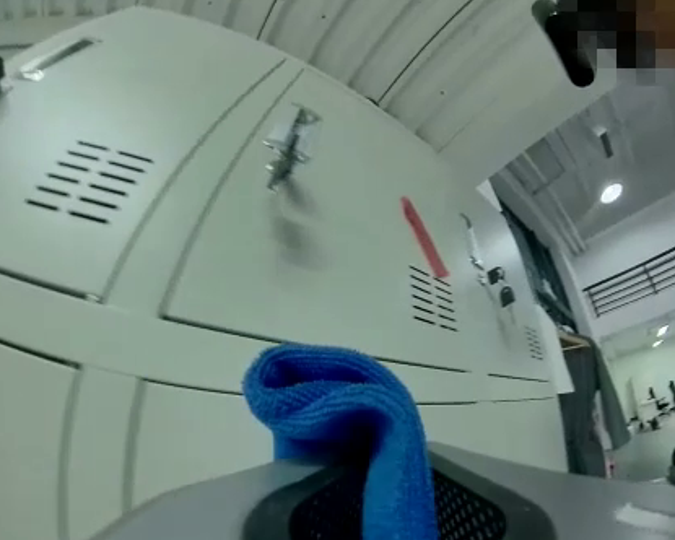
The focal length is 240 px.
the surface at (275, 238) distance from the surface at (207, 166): 2.9 in
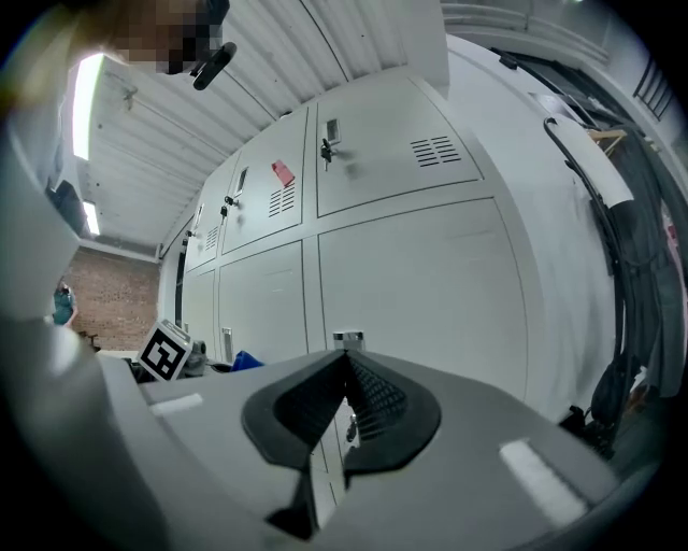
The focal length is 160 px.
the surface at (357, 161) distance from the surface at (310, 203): 4.3 in
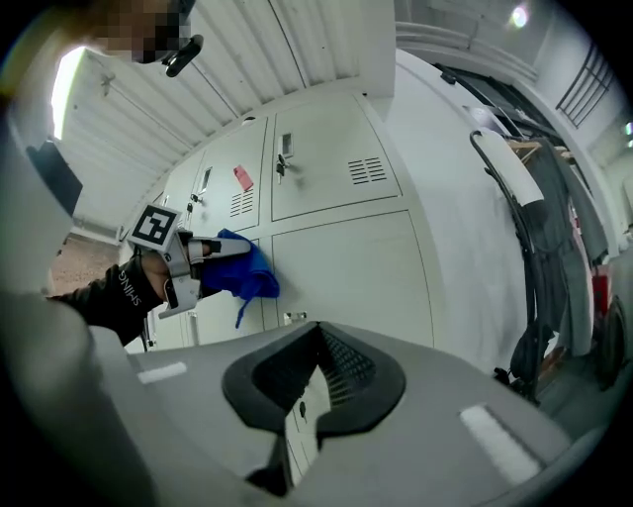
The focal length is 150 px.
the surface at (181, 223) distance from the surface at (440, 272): 26.5 in
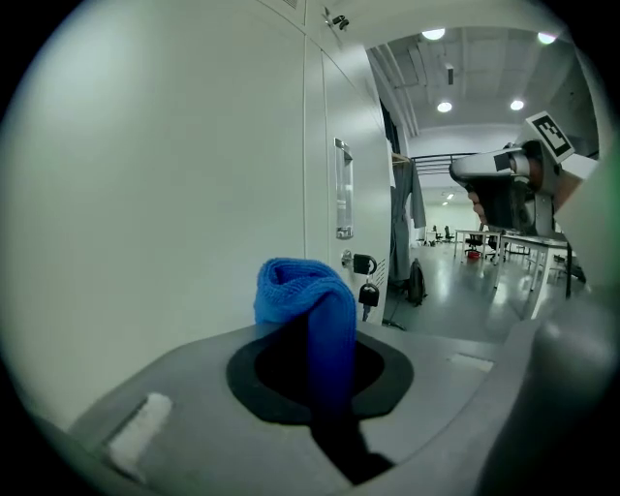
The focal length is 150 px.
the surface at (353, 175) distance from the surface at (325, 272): 5.4 in
